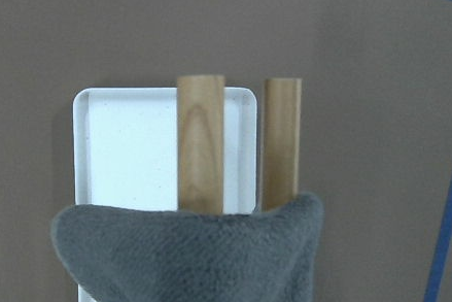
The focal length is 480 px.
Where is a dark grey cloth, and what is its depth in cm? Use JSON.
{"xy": [210, 291], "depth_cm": 13.4}
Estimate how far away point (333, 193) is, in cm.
33.7
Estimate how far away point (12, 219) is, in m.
0.285
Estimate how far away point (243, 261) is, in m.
0.135
